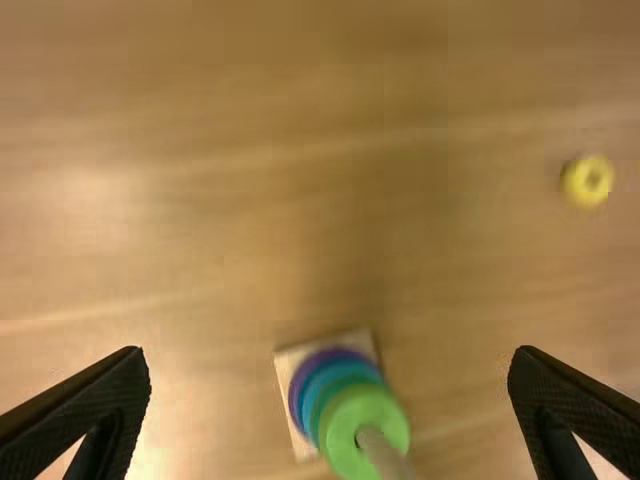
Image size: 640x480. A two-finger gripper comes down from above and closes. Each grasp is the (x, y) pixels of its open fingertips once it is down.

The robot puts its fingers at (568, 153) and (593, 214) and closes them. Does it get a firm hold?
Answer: Yes

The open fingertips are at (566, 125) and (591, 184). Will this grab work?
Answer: No

